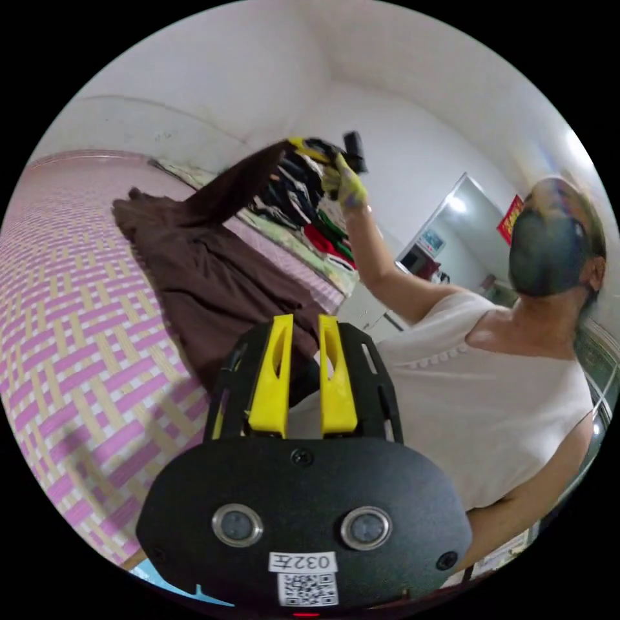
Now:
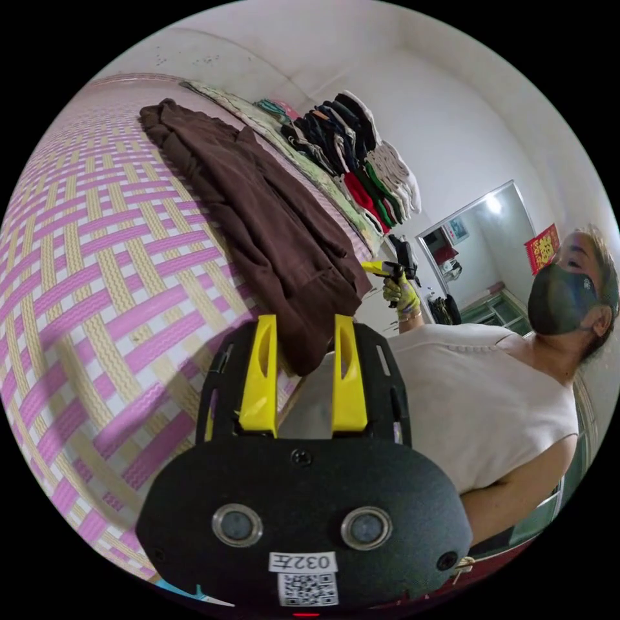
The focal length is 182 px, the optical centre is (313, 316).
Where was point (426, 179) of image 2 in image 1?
[386, 205]
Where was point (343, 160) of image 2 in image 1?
[302, 213]
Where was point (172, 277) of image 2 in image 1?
[144, 350]
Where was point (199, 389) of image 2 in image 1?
[164, 426]
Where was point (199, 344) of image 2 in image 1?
[164, 395]
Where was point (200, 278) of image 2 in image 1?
[164, 350]
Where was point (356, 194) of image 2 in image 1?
[317, 243]
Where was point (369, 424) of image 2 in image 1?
on the gripper
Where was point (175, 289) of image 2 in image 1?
[147, 359]
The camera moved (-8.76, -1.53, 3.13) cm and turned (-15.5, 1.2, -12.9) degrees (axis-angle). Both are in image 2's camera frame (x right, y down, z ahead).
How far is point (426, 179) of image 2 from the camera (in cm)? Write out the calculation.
In image 1: (386, 205)
Lens distortion: too large to triangulate
Depth ≈ 139.3 cm
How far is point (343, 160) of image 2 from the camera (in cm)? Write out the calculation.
In image 1: (302, 213)
Lens distortion: too large to triangulate
Depth ≈ 84.0 cm
